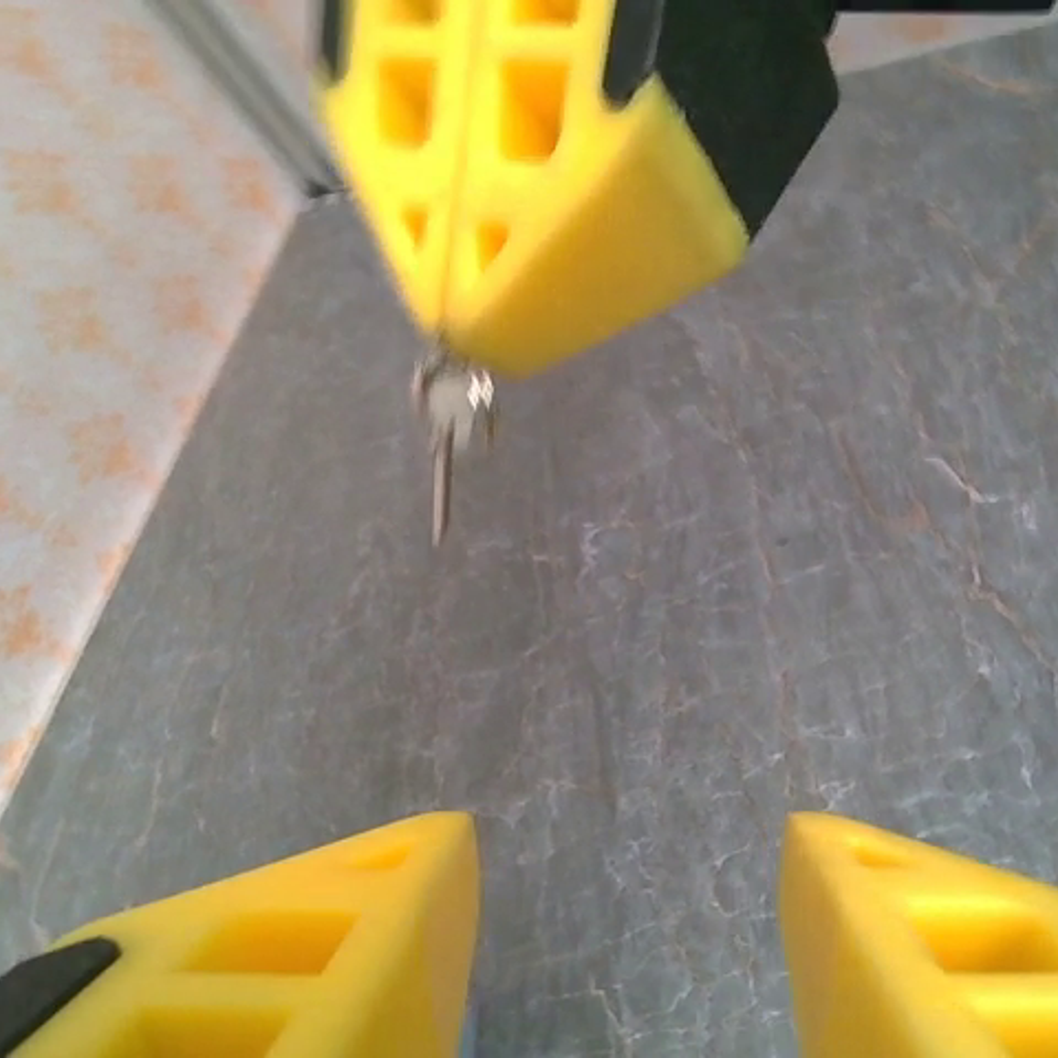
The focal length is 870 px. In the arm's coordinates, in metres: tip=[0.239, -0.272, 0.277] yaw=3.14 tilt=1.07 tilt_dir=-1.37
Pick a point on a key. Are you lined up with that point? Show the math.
Key: pixel (452, 395)
Spot straight below the gripper: (909, 1017)
Gap right in the picture ≈ -0.017 m
Gap up in the picture ≈ 0.057 m
Picture right, in the arm's axes = (cos(yaw), sin(yaw)) = (cos(3.14), sin(3.14)) = (-1.000, 0.002)
Picture up, in the arm's axes = (-sin(yaw), cos(yaw)) = (-0.002, -1.000)
Move = gap right · picture right + gap up · picture up = -0.017 · (-1.000, 0.002) + 0.057 · (-0.002, -1.000) = (0.017, -0.057) m
Target = tip + move = (0.239, -0.272) + (0.017, -0.057) = (0.256, -0.329) m
Distance to move = √(0.017² + (-0.057)²) = 0.059 m
Lined up (within 0.02 m)? 0.059 ≥ 0.02, so no
